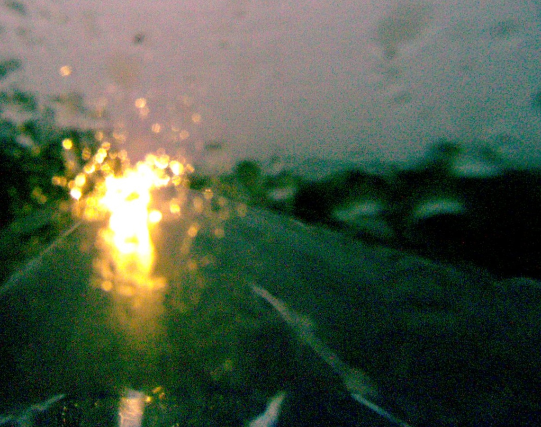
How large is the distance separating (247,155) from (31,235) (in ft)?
35.3

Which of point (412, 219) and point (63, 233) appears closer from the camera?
point (63, 233)

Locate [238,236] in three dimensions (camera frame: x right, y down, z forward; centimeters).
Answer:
(-87, 59, 1120)

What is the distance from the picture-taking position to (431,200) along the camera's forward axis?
1277 inches

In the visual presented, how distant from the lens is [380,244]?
11.8m

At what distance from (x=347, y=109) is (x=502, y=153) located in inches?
27.7

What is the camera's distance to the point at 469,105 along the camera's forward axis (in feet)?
7.51

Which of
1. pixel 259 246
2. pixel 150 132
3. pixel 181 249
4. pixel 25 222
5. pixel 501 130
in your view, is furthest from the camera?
pixel 25 222

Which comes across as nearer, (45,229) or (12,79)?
(45,229)

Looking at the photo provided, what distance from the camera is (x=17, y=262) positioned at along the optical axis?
25.7ft

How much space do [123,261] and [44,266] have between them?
1501 mm

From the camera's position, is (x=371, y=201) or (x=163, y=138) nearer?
(x=163, y=138)

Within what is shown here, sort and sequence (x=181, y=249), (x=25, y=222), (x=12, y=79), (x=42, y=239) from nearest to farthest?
(x=181, y=249) → (x=42, y=239) → (x=25, y=222) → (x=12, y=79)

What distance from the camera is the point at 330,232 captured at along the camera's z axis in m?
13.5

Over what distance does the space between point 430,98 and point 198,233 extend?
942cm

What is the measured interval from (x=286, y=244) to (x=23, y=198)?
23154 mm

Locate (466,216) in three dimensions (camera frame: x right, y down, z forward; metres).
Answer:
(8.14, 0.01, 22.90)

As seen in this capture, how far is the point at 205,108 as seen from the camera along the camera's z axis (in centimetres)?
252

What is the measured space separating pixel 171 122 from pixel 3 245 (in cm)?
1013

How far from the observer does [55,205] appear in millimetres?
23358

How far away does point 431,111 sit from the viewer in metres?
2.41

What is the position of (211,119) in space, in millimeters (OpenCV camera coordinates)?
(-368, -582, 2677)

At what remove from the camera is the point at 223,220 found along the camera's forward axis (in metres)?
14.6
